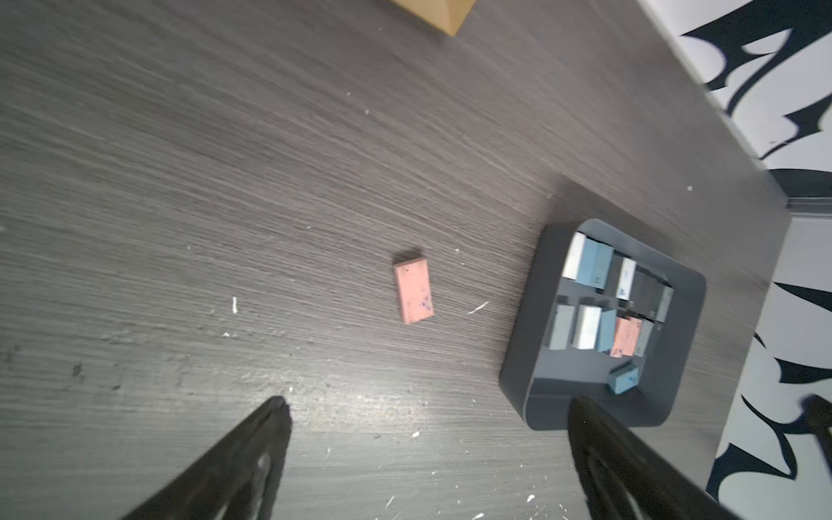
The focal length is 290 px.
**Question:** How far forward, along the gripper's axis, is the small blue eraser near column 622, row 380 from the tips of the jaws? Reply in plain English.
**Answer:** Roughly 19.7 cm ahead of the tips.

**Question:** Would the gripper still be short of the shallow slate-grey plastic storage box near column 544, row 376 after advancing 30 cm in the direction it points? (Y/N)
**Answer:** N

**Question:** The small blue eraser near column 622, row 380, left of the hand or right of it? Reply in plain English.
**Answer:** Right, no doubt.

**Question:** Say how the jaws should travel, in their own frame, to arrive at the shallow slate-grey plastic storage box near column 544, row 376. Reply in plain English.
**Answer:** The TCP reaches the shallow slate-grey plastic storage box near column 544, row 376 after a tool-frame translation of 13.1 cm to the right, 16.9 cm down and 16.1 cm forward.

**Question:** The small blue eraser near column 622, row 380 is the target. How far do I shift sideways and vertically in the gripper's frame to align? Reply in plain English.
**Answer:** Aligning the claw with the small blue eraser near column 622, row 380 in gripper coordinates takes 25.2 cm to the right and 21.6 cm down.

